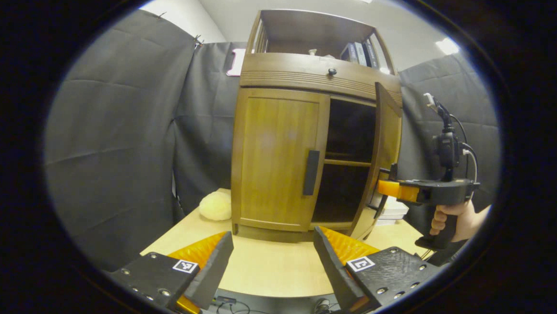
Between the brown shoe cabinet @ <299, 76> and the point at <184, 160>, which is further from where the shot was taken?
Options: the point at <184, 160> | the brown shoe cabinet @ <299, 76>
the point at <184, 160>
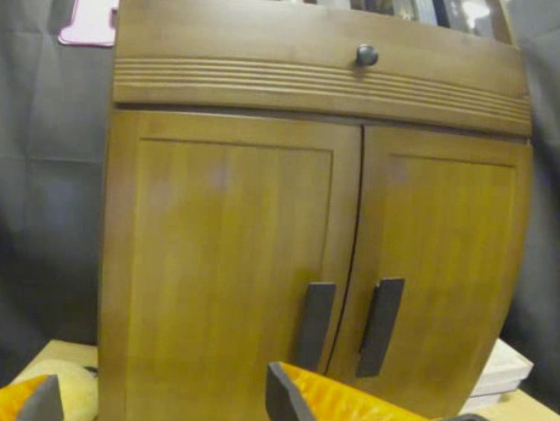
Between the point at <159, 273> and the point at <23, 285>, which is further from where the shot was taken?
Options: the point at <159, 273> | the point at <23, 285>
the point at <23, 285>
